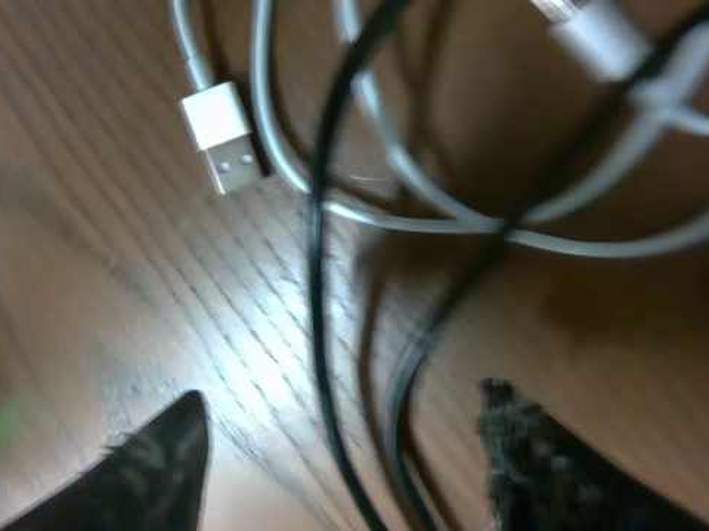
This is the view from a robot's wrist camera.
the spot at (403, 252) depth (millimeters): 122
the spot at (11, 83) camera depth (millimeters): 142
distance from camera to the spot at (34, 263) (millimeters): 158
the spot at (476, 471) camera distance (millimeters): 133
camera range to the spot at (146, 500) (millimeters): 67
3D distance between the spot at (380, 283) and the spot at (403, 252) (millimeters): 11
